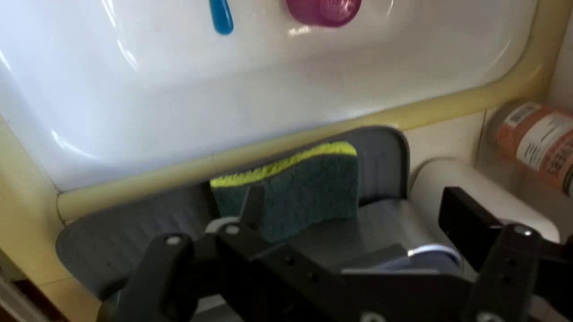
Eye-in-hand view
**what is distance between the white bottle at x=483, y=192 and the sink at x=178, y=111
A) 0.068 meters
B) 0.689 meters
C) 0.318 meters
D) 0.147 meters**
C

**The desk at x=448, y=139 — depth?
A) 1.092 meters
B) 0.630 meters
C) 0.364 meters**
C

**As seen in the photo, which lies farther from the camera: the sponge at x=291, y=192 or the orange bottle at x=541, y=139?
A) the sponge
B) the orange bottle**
B

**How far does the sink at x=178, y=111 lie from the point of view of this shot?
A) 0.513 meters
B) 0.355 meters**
B

